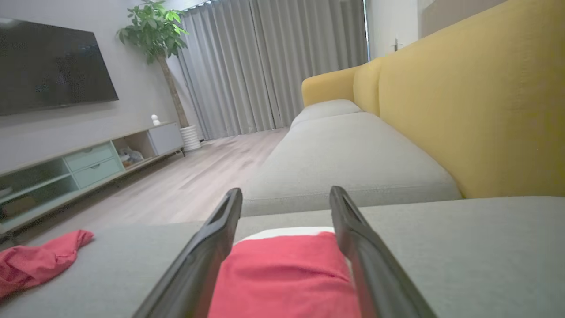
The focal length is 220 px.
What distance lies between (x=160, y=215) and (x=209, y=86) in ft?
9.44

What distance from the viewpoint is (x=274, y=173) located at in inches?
25.87

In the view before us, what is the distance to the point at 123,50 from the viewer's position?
102.57 inches

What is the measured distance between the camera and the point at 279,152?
0.85m

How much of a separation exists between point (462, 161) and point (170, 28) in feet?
11.42

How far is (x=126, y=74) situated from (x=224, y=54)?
1.45 metres

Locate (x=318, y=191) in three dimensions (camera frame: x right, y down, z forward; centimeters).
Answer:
(8.9, 3.8, 54.1)

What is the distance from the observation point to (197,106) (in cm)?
379.5

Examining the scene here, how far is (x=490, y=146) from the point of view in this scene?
0.42m

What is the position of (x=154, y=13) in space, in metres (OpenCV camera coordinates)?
(-1.604, -2.044, 2.640)

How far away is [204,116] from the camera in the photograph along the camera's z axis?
3.83 metres

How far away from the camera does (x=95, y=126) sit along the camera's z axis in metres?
2.22

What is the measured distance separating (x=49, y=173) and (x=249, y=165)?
1.64 meters

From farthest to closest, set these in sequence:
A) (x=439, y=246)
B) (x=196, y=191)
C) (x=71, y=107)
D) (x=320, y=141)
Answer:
(x=71, y=107) > (x=196, y=191) > (x=320, y=141) > (x=439, y=246)

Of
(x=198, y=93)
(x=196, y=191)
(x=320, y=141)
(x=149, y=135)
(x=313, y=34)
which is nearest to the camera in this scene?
(x=320, y=141)

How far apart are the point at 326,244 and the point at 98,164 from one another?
239.0 centimetres

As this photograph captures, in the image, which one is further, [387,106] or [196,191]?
[196,191]

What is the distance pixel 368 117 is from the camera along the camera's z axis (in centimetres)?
116.9

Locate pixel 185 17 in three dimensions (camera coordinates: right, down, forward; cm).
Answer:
(-152.1, -248.7, 331.4)

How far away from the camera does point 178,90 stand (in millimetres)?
3520

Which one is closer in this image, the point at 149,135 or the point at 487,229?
the point at 487,229

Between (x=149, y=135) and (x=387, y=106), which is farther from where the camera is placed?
(x=149, y=135)

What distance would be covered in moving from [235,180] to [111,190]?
1465 millimetres
